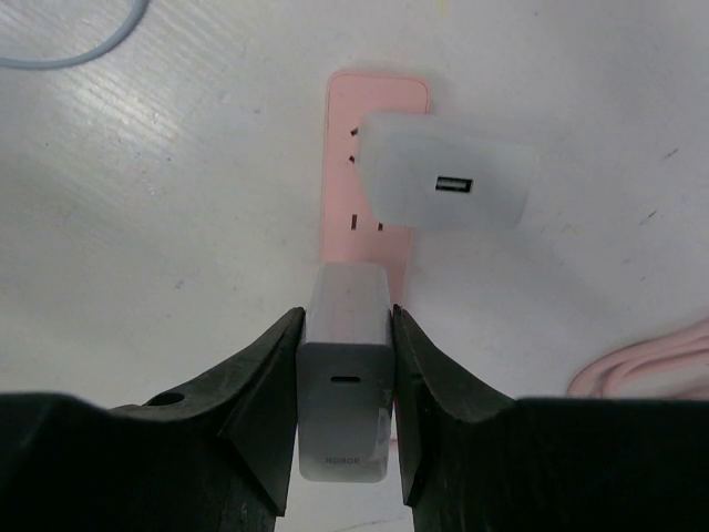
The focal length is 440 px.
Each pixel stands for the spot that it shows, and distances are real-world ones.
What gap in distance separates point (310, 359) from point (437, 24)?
0.160 meters

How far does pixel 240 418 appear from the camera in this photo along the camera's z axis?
0.245 ft

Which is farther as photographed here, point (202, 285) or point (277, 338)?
point (202, 285)

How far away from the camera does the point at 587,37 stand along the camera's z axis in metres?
0.204

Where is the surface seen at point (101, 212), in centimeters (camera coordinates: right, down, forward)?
(-13.1, -2.6, 21.6)

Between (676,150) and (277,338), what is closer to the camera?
(277,338)

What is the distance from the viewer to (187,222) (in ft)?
0.733

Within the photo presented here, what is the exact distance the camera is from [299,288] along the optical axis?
0.814 feet

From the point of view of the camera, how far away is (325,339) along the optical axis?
122 mm

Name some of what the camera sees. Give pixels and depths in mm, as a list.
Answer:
- white charger plug (347, 378): 124 mm
- pink power strip (377, 93): 180 mm

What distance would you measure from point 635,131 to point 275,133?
0.614ft

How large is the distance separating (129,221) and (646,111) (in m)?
0.272

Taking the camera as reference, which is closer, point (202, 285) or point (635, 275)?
point (202, 285)

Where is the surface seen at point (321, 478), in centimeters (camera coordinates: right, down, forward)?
(-1.3, 6.8, 13.7)

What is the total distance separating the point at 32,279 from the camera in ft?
0.748

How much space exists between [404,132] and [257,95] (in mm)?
96

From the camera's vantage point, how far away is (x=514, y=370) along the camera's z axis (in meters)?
0.297

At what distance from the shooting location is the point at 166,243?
0.227m
